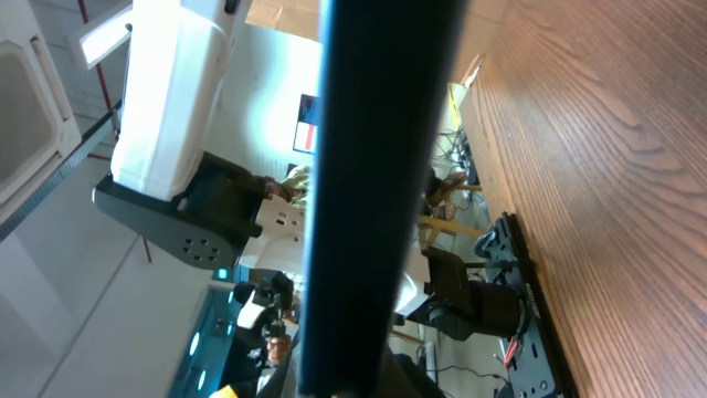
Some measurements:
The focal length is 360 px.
> Any idea how far pixel [73, 90] is from pixel [108, 17]?
A. 1.80 m
B. 1.03 m
C. 0.59 m
B
> I'd like to know the distance between pixel [147, 360] and pixel [87, 136].
A. 0.46 m
B. 1.29 m
C. 2.18 m
D. 0.77 m
C
> From the camera, how far is pixel [516, 93]?
A. 0.59 m
B. 1.03 m
A
